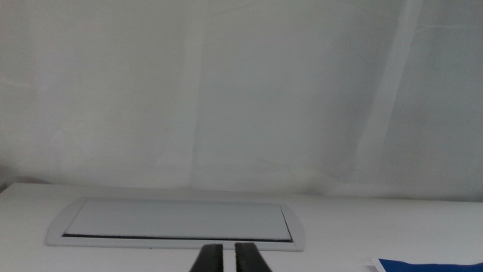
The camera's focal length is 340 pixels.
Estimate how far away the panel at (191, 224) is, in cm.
47.6
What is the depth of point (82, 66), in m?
0.51
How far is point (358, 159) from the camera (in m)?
0.60
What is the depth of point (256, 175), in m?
0.60
